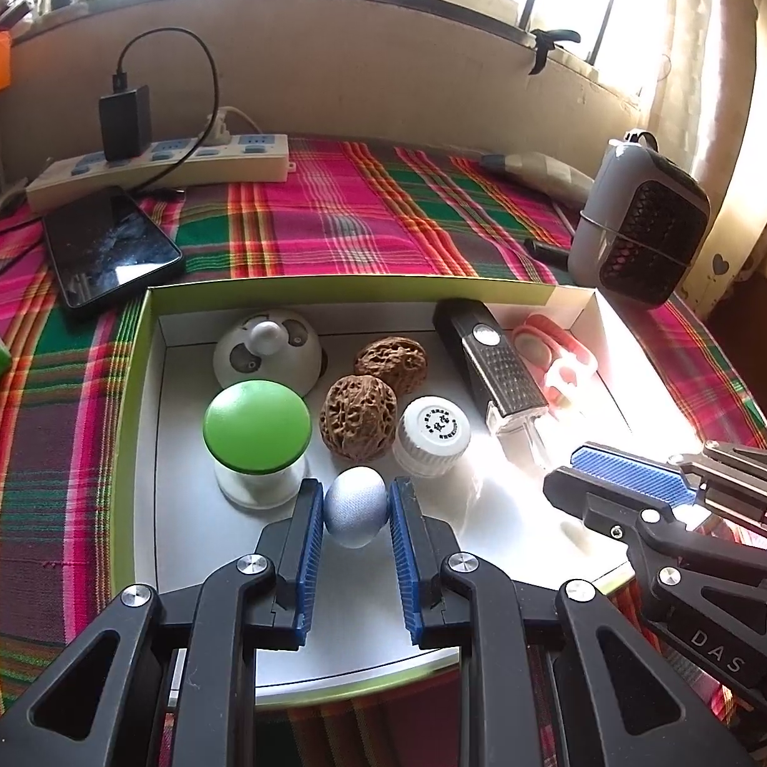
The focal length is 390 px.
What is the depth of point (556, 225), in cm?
34.6
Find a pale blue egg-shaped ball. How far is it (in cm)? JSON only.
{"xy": [356, 508], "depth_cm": 10.6}
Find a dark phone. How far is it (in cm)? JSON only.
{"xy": [111, 248], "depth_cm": 19.0}
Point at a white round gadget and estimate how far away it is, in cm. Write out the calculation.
Location: (269, 355)
Opposite edges: (216, 343), (323, 356)
Size in the image = sqrt((323 - 216)**2 + (356 - 343)**2) = 108 px
True size ~ 4.3 cm
Depth = focal length * true size / size in the image = 390 * 4.3 / 108 = 15.5 cm
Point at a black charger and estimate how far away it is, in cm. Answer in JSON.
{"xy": [125, 125], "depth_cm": 22.4}
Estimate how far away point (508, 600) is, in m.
0.064
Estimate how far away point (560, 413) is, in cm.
17.5
